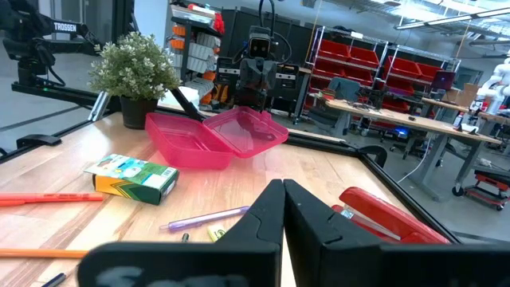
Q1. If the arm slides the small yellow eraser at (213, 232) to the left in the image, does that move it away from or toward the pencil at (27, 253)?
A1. toward

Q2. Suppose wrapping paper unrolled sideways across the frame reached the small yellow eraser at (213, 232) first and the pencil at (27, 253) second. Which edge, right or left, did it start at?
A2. right

